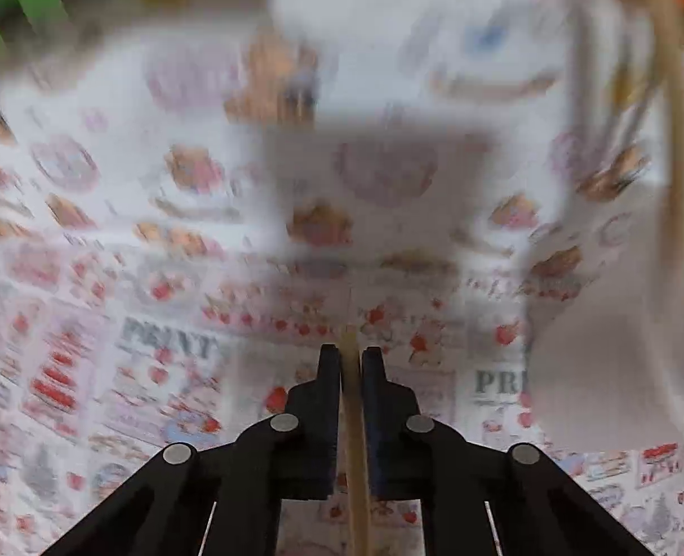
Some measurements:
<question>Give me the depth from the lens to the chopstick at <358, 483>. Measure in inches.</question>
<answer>4.0 in</answer>
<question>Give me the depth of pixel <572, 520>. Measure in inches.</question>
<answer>1.8 in</answer>
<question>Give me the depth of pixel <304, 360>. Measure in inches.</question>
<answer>6.0 in</answer>
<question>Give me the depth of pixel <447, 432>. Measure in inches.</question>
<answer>3.0 in</answer>
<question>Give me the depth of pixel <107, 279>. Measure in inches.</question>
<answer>6.5 in</answer>
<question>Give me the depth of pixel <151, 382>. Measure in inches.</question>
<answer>5.6 in</answer>
